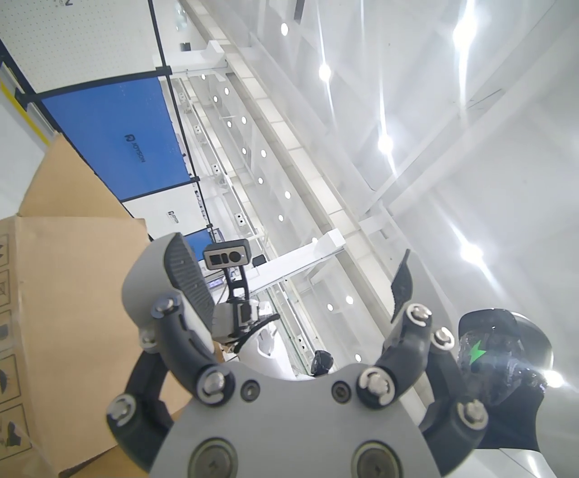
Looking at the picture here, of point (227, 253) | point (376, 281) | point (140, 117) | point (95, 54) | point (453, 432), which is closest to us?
point (453, 432)

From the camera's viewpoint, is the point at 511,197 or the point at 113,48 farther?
the point at 511,197

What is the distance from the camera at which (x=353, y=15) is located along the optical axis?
136.35 inches

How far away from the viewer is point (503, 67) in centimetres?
229.4

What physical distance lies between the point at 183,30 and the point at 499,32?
27.873 feet

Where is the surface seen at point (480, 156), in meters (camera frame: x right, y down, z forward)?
(2.621, -1.168, 2.932)

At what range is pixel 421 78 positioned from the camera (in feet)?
10.158

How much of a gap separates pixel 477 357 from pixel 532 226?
3.681 metres

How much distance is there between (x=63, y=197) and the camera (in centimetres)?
25.4

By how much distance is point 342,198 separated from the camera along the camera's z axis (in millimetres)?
5315

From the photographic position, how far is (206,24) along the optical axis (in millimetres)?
6208

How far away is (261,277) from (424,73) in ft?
15.516

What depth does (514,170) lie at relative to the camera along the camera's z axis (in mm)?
2667

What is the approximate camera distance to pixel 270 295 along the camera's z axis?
6837mm

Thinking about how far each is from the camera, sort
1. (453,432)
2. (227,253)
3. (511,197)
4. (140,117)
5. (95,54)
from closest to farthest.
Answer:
(453,432), (227,253), (95,54), (140,117), (511,197)

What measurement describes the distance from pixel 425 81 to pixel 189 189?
149.64 inches

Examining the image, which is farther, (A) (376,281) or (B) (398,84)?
(A) (376,281)

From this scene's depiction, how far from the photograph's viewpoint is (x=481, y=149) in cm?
288.4

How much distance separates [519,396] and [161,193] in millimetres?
3483

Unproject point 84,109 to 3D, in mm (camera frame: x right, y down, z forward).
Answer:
(-1850, -1131, 1739)

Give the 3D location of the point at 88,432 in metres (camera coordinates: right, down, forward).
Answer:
(-0.185, 0.172, 0.170)

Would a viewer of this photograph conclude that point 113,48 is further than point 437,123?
No

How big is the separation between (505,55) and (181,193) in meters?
4.438
